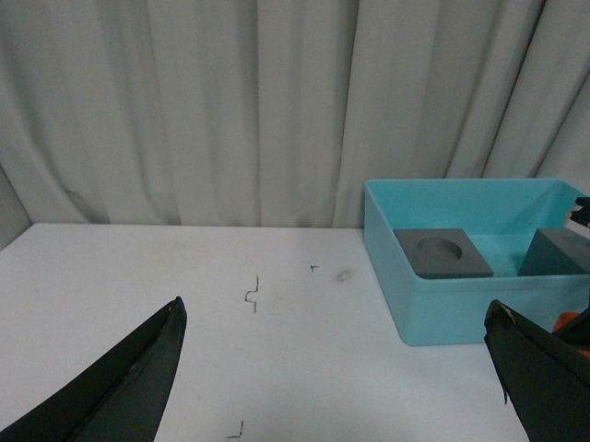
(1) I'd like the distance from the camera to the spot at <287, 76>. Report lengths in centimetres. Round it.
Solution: ~47 centimetres.
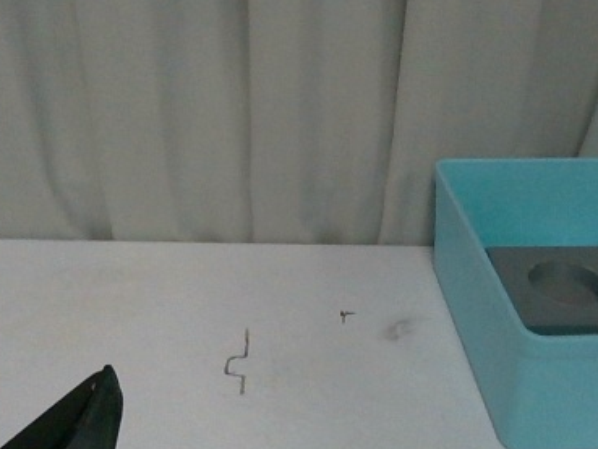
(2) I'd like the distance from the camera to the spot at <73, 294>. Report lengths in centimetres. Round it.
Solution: ~56 centimetres.
